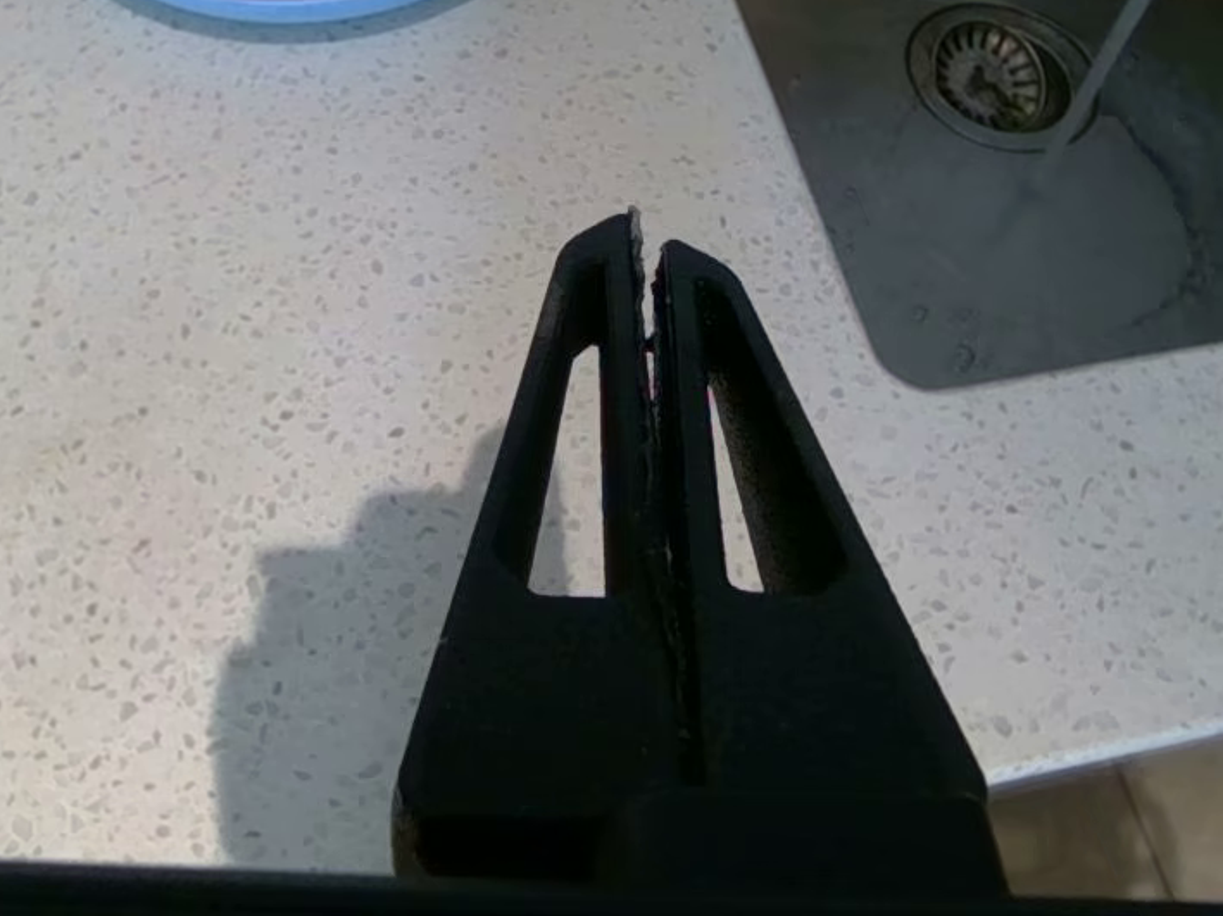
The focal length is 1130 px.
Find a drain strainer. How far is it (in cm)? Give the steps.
Position in the image: (996, 64)
Endpoints: (913, 36), (1069, 107)
Apparent size = sqrt((1069 - 913)^2 + (107 - 36)^2) = 171 px
Real size ≈ 9.6 cm
Distance = focal length * real size / apparent size = 1130 * 9.6 / 171 = 63.4 cm
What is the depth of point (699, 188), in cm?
31.6
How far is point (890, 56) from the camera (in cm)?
65.7
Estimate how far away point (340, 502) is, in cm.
26.0
